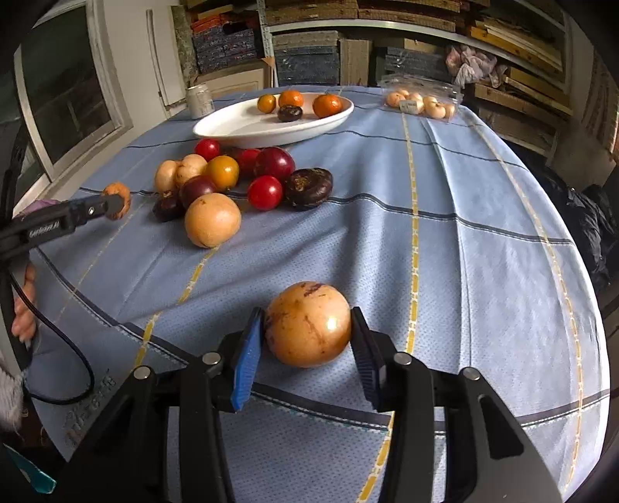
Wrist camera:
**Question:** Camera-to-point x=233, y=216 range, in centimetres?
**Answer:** Around 17 centimeters.

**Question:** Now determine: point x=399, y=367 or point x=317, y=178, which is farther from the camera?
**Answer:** It would be point x=317, y=178.

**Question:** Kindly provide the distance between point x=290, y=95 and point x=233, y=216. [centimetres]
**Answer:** 32 centimeters

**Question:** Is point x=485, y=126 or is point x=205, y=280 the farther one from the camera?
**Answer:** The more distant is point x=485, y=126.

